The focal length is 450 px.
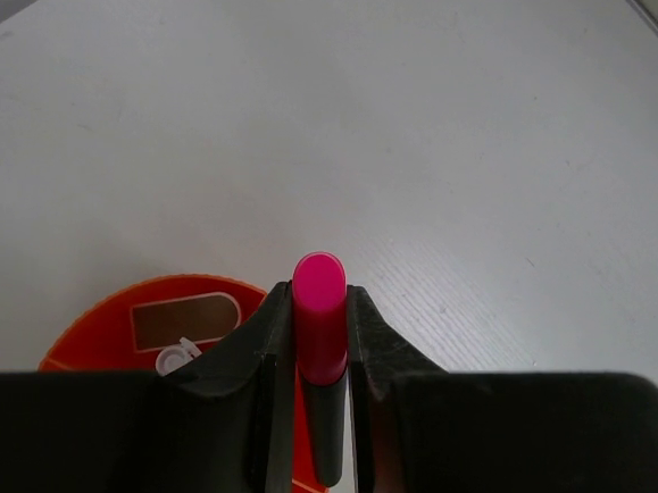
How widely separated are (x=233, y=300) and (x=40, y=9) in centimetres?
25.8

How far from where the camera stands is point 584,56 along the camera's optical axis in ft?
1.324

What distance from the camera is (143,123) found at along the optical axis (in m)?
0.317

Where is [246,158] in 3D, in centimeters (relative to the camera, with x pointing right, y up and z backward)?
(-6.1, 6.5, -32.7)

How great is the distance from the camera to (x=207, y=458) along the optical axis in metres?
0.051

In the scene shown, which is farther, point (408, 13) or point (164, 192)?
point (408, 13)

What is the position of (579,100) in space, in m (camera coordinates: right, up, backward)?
(0.228, 0.133, -0.394)

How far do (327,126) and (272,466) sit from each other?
0.979 ft

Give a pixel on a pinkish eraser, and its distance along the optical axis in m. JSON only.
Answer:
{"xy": [319, 318], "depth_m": 0.122}

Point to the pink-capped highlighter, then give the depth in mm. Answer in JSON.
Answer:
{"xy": [318, 295], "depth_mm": 124}

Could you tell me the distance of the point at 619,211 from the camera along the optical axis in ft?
1.265

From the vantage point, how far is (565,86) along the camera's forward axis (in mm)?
393

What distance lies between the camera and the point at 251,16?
344 mm

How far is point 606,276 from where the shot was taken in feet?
1.224

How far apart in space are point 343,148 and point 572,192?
8.09 inches

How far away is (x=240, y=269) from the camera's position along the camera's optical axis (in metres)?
0.315

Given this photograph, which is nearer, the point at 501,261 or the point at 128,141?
the point at 128,141

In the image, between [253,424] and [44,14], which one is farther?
[44,14]

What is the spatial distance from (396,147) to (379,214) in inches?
2.25
